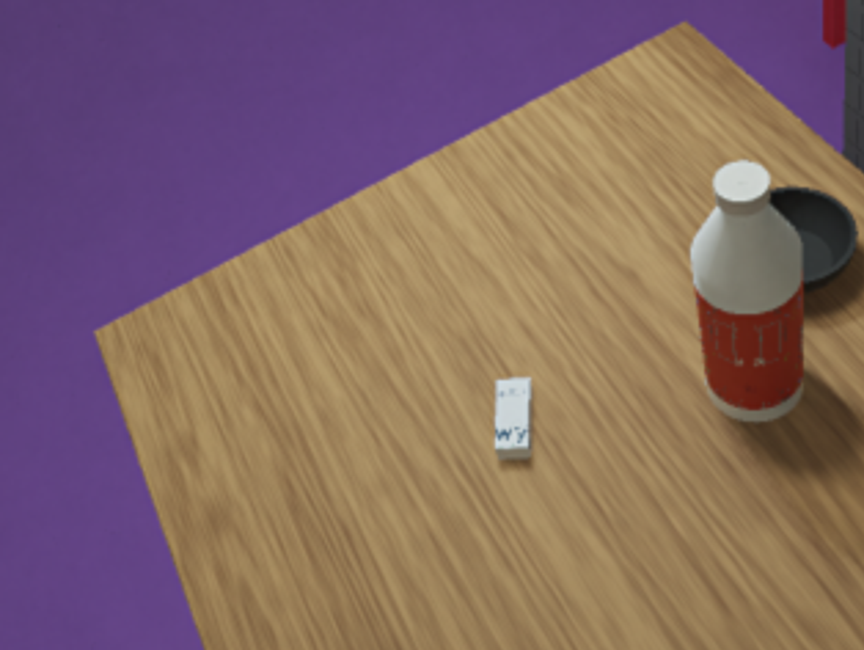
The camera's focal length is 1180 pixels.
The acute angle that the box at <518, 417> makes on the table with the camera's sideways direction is 86 degrees.
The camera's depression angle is 51 degrees.
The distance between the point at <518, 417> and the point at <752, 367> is 166 mm.
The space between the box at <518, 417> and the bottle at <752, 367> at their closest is 121 mm.
